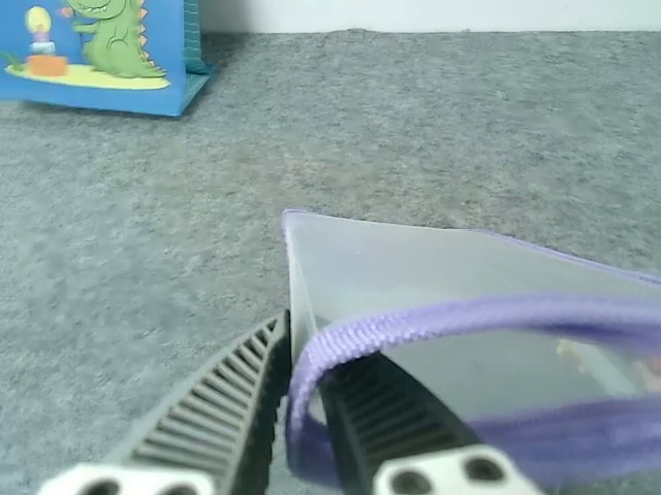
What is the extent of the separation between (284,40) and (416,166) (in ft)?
0.739

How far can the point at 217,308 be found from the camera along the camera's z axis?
0.953ft

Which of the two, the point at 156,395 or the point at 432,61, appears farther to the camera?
the point at 432,61

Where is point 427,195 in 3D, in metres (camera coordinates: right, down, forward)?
(0.070, -0.038, 0.331)

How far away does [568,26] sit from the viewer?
43.5cm

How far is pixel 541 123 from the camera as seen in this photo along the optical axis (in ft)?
1.195

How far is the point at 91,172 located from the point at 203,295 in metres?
0.167

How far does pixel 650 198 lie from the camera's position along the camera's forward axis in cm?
31.0

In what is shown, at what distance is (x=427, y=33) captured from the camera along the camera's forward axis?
0.457 meters

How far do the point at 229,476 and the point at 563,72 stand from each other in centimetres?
43.4

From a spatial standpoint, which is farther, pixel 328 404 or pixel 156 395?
pixel 156 395

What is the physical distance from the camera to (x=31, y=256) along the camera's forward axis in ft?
1.089

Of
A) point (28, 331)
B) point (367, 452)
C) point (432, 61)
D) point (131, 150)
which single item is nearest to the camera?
point (367, 452)

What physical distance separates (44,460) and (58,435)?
13 mm

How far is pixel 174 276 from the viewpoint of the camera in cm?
30.9

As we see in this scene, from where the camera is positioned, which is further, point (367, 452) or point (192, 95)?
point (192, 95)

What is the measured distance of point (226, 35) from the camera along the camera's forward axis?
1.613 feet

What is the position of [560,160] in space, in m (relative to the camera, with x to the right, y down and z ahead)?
(0.168, -0.064, 0.338)

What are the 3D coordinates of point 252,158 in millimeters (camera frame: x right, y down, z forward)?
(-61, -72, 371)

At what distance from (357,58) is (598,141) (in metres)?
0.221

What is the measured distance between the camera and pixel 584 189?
0.320 m

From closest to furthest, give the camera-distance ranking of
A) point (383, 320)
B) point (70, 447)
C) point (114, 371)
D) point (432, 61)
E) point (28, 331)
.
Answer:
point (383, 320)
point (70, 447)
point (114, 371)
point (28, 331)
point (432, 61)

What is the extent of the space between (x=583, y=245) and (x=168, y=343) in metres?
0.262
